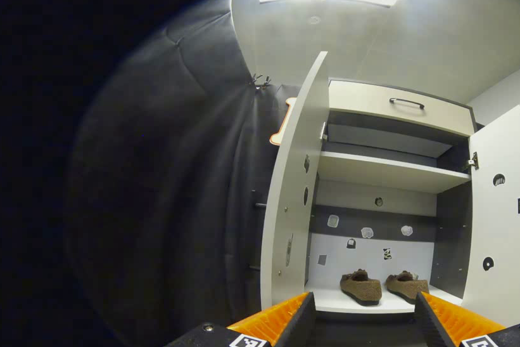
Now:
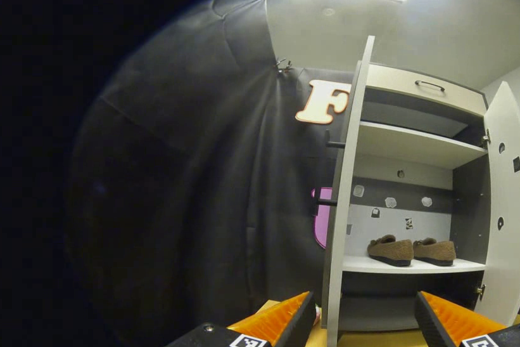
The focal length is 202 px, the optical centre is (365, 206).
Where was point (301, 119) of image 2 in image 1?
[274, 143]
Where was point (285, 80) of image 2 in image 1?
[263, 98]
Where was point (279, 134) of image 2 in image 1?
[254, 157]
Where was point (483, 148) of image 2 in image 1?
[467, 173]
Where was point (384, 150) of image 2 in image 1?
[358, 177]
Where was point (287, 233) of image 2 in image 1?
hidden
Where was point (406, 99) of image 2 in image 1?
[378, 120]
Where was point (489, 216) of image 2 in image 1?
[469, 250]
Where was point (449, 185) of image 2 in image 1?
[432, 211]
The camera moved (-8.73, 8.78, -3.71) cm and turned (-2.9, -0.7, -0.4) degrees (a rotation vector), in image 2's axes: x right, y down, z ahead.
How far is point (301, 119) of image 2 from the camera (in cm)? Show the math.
Same point in image 1: (274, 143)
Lens distortion: too large to triangulate
Depth ≈ 82.8 cm
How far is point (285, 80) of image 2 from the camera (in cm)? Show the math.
Same point in image 1: (263, 98)
Lens distortion: too large to triangulate
Depth ≈ 82.2 cm
